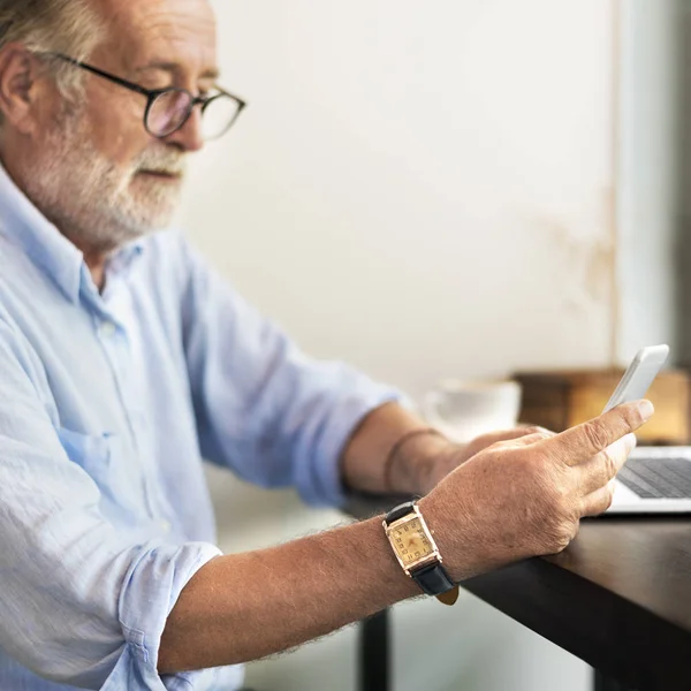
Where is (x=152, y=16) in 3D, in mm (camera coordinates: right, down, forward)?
(-233, -398, 1201)

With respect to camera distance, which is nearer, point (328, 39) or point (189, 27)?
point (189, 27)

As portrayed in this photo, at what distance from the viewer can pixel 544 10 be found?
1.83 metres

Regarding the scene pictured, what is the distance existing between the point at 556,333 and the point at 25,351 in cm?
113

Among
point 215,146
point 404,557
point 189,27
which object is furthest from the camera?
point 215,146

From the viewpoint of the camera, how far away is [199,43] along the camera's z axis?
1.25 m

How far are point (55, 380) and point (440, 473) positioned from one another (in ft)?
1.51

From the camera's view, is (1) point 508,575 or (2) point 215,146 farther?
(2) point 215,146

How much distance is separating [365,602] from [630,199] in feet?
4.25

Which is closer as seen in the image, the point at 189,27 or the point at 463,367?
the point at 189,27

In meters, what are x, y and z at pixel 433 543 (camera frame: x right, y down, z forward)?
(0.07, 0.17, 0.84)

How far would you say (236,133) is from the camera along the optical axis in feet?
5.38

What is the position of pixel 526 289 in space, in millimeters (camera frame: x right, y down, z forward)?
(339, -104, 1857)

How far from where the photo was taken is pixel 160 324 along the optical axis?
142 cm

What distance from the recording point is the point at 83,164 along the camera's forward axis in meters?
1.21

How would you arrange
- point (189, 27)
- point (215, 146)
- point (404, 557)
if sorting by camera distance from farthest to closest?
point (215, 146), point (189, 27), point (404, 557)

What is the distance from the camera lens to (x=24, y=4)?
1.18 meters

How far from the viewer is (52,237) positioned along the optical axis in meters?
1.13

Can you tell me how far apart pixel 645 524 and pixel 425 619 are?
0.91 meters

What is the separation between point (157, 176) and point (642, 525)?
0.72 m

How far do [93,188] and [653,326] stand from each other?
120 centimetres

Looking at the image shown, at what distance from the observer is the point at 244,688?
153cm

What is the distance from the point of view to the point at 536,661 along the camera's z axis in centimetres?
186
